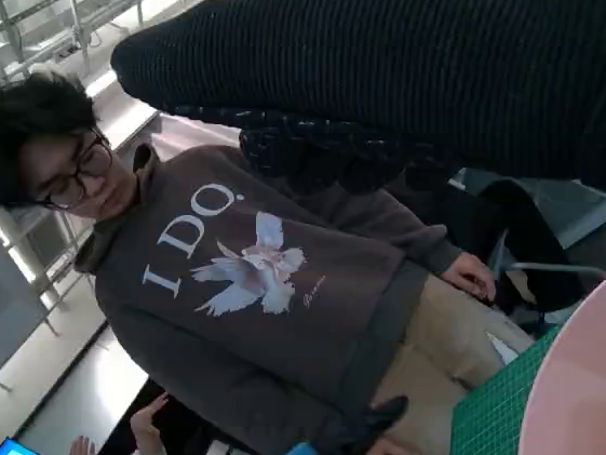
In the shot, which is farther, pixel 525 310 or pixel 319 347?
pixel 525 310

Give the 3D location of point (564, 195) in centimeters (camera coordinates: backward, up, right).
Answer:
(-176.2, 13.3, 107.6)

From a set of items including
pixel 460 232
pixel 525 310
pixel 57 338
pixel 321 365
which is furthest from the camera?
pixel 57 338

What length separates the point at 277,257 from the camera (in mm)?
661

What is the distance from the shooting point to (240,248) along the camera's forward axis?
0.67 metres

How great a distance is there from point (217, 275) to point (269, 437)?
0.24m

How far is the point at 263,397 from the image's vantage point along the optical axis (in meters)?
0.62

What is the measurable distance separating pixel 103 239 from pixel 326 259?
35.6cm

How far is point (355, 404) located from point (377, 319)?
0.402 ft

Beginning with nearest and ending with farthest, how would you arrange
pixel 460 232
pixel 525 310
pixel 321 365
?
pixel 321 365, pixel 460 232, pixel 525 310

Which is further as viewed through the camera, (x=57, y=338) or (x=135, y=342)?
(x=57, y=338)

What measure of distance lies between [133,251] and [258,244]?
194 millimetres

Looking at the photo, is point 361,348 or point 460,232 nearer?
point 361,348

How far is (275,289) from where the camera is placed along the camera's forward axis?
25.11 inches

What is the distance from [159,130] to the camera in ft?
13.39

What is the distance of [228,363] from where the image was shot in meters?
0.63

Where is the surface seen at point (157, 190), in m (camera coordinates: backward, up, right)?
(-0.714, 0.060, -0.238)

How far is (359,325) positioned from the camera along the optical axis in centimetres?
61.7

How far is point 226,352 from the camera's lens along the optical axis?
63.4 cm

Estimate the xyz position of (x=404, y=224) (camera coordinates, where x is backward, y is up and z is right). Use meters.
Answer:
(-0.739, 0.005, 0.173)

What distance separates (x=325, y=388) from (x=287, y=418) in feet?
0.23

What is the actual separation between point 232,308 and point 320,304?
127mm

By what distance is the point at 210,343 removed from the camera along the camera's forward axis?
63.6 cm
